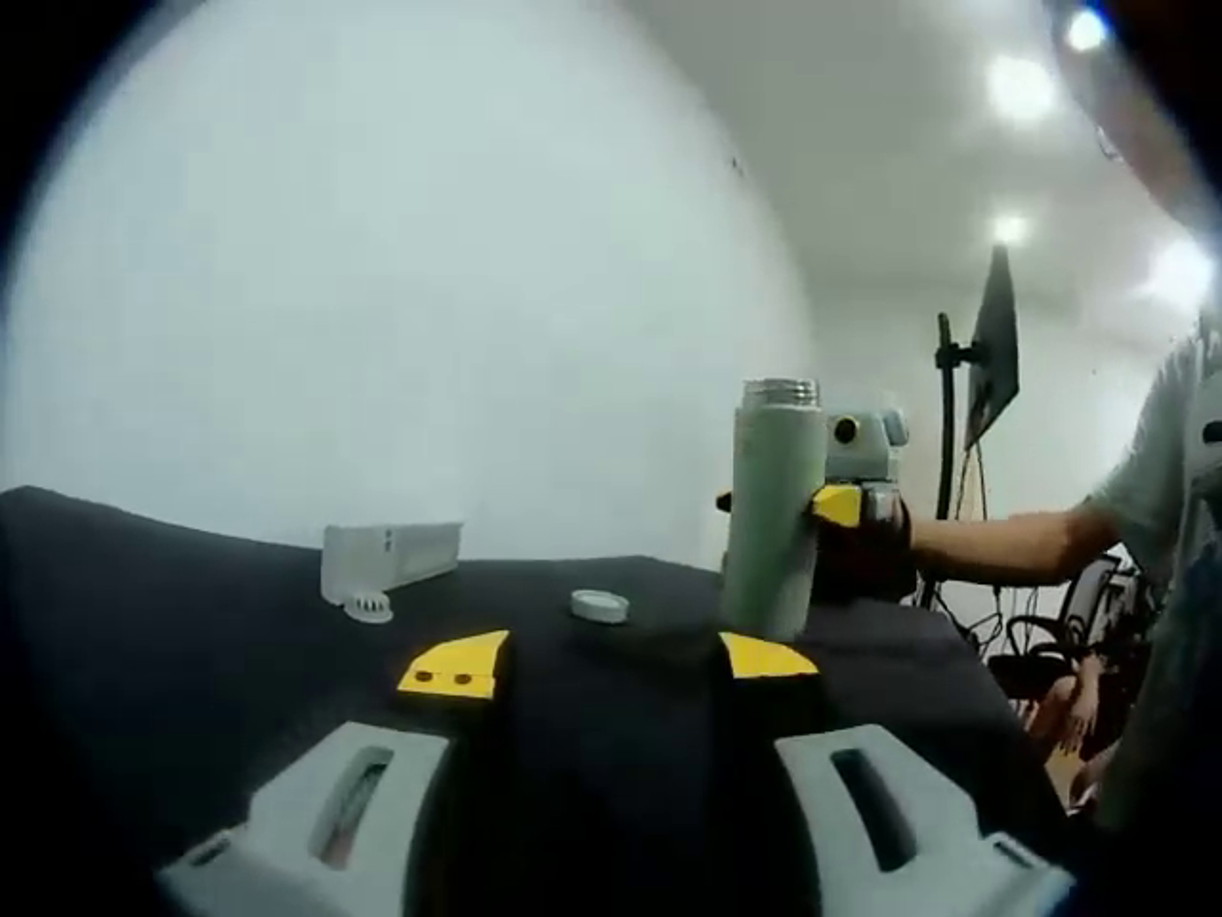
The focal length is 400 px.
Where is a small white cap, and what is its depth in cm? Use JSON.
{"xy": [596, 606], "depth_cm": 38.9}
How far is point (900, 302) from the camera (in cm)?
197.5
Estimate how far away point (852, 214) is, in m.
1.57
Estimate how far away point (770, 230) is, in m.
1.64
